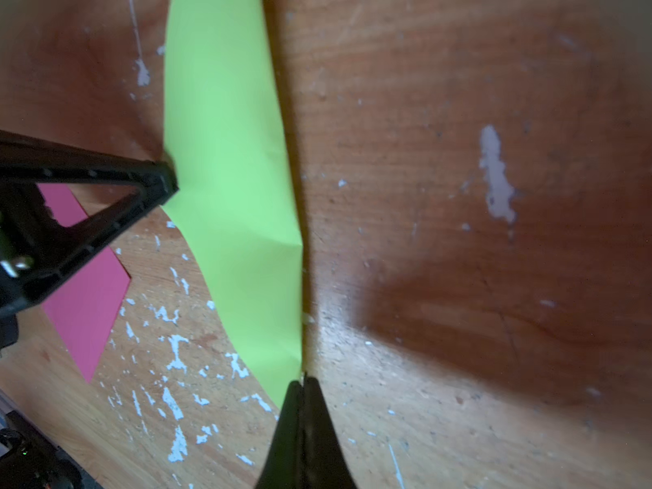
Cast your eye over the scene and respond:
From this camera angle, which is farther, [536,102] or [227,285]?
[227,285]

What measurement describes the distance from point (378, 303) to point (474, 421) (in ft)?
0.167

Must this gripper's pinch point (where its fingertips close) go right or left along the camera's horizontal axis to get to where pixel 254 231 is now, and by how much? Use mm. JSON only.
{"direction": "left", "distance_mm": 26}

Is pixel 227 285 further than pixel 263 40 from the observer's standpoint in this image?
Yes

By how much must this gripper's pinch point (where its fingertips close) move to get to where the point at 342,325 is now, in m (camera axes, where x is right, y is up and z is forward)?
(0.014, 0.017, 0.024)

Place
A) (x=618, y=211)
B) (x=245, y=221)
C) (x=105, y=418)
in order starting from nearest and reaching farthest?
1. (x=618, y=211)
2. (x=245, y=221)
3. (x=105, y=418)

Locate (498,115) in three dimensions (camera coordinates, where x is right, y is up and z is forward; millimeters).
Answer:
(51, 36, 85)

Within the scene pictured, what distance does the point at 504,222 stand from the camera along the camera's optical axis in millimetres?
90

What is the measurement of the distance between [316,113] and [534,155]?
0.235ft

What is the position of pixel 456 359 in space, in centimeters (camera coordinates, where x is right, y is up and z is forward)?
(4.6, -3.8, 10.3)

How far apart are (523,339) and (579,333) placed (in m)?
0.014

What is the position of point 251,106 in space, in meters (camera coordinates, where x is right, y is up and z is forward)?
(-0.032, 0.054, 0.112)

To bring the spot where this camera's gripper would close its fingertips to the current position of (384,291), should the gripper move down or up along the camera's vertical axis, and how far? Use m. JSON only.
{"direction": "up", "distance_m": 0.032}

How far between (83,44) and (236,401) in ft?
0.736

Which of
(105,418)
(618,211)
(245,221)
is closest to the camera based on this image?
(618,211)

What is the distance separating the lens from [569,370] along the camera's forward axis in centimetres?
9.0

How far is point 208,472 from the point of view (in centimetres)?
18.4

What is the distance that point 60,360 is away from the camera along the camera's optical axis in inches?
10.29

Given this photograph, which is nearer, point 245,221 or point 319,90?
point 319,90

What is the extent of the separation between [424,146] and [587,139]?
0.040m

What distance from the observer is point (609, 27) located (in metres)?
0.073

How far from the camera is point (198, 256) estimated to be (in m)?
0.145

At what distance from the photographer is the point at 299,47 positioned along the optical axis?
0.104 metres

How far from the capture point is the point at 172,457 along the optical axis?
0.200 m

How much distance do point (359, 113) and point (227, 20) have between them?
0.066 meters

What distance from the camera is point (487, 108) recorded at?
0.282 ft

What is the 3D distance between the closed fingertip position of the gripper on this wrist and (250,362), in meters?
0.059
